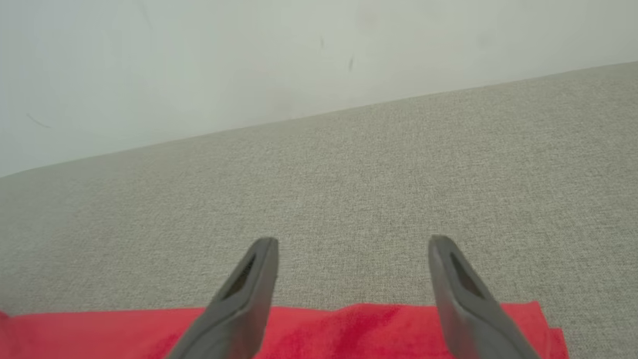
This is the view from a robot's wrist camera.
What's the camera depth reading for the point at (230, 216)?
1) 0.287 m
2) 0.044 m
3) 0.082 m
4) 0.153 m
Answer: 1)
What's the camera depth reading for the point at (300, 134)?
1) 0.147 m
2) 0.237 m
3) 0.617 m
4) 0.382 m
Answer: 4)
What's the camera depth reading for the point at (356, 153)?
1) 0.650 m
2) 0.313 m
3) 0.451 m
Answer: 2)
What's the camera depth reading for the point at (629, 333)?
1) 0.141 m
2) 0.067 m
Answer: 1)
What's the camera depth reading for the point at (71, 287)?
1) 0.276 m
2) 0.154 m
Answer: 1)
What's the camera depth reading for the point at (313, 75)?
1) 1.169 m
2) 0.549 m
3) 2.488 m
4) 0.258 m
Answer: 2)
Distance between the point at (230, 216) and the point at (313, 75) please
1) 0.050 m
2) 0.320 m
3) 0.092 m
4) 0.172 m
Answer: 2)
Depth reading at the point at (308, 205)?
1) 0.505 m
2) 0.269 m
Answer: 2)
